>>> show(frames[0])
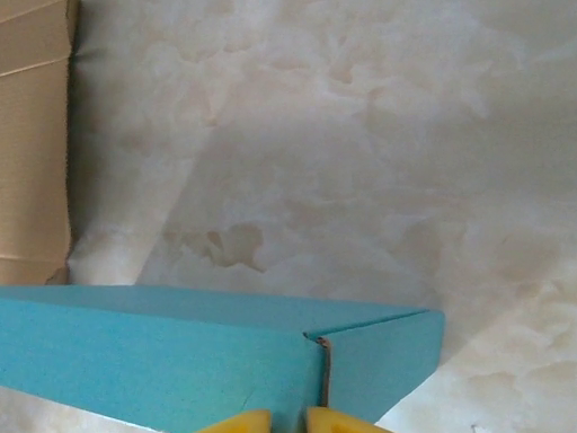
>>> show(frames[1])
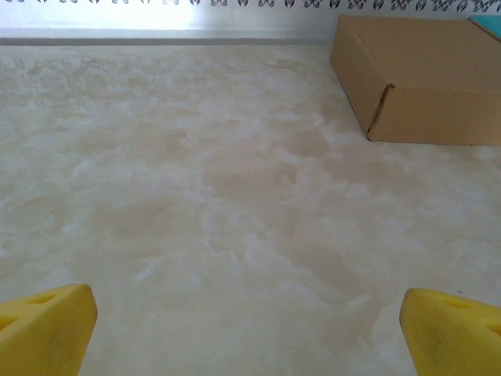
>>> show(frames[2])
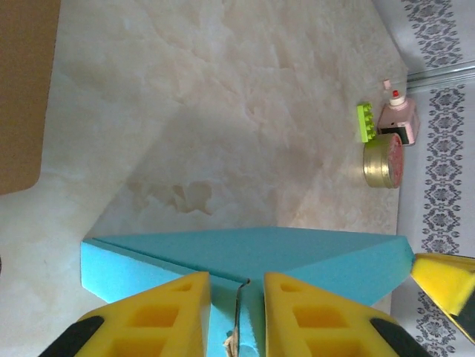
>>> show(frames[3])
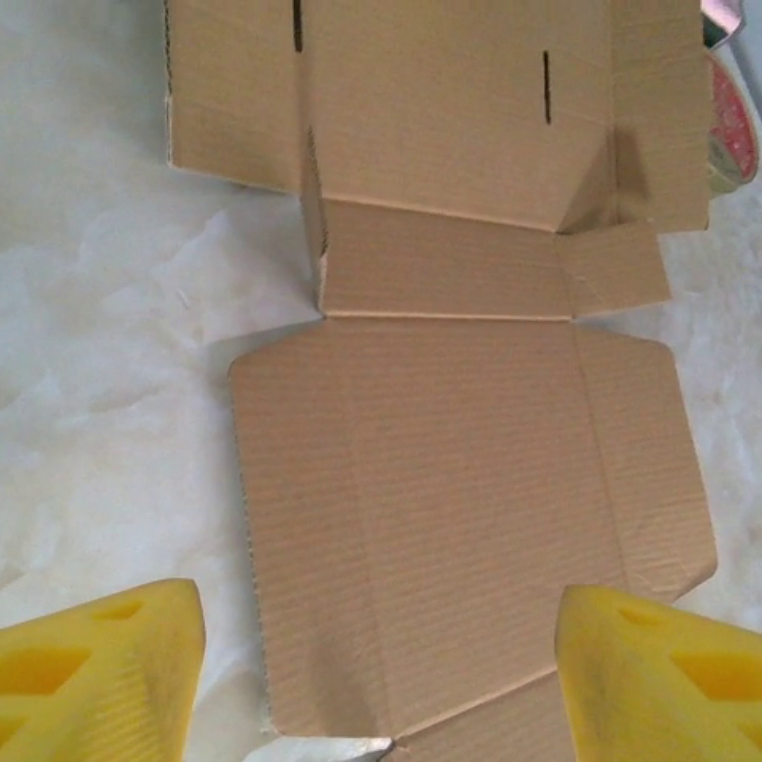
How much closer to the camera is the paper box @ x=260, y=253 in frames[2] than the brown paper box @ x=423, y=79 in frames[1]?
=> 102 mm.
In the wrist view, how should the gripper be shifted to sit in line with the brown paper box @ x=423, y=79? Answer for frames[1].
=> 138 mm right, 45 mm up.
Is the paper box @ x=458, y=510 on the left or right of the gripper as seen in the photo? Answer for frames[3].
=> Right.
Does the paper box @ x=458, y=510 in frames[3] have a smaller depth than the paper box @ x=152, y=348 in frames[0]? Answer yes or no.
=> No.
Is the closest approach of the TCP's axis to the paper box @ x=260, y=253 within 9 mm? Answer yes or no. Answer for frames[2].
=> No.
